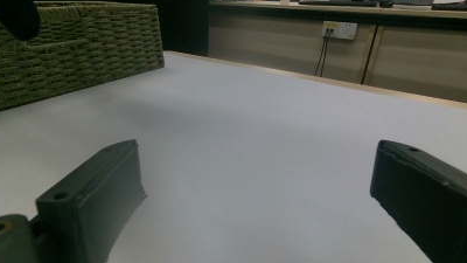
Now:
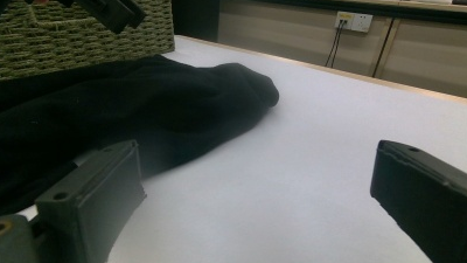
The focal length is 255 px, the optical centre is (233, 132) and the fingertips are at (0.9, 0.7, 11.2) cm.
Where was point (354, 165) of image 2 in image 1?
[347, 168]
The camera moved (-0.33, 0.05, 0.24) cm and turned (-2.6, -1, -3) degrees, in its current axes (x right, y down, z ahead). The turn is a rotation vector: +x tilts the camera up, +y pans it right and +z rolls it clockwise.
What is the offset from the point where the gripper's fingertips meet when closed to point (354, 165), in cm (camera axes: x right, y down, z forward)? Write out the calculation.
In image 1: (347, 168)
Lens distortion: small
Without the rotation = (347, 168) rotated by (2.6, 1, 3) degrees = (350, 163)
Parallax in x = 350 - 354 = -4 px, too small to triangulate
Estimated depth ≈ 22.8 cm
Right of the camera = (x - centre x) * depth / focal length = (354 - 233) * 22.8 / 255 = 10.8 cm
Down from the camera = (y - centre y) * depth / focal length = (165 - 132) * 22.8 / 255 = 3.0 cm
From the fingertips = (right, down, depth) - fingertips = (10.8, 3.0, 22.8) - (0.9, 0.7, 11.2) = (9.9, 2.3, 11.6) cm
Between the fingers? no
